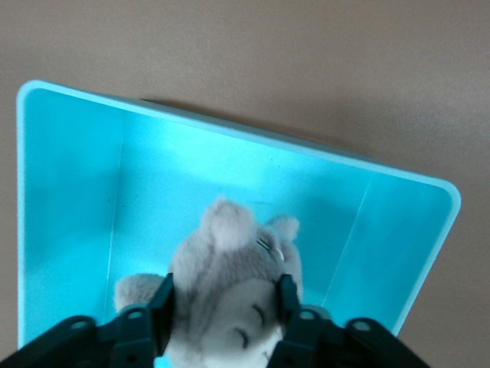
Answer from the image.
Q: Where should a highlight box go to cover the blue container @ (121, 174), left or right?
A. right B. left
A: B
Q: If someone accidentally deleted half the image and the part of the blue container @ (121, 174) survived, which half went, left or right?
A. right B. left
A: A
